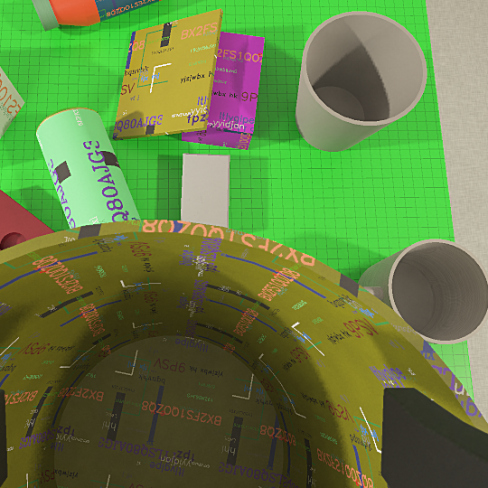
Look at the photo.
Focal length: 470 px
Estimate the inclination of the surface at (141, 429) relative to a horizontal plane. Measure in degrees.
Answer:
0
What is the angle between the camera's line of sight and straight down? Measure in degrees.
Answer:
13
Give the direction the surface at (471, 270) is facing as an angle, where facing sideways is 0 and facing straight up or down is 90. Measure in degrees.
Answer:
2
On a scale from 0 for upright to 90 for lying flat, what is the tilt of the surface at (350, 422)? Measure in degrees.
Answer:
10
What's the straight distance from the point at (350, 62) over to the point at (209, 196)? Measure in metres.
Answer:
0.16
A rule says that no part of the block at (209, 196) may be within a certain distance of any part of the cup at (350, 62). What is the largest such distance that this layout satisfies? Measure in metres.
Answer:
0.07
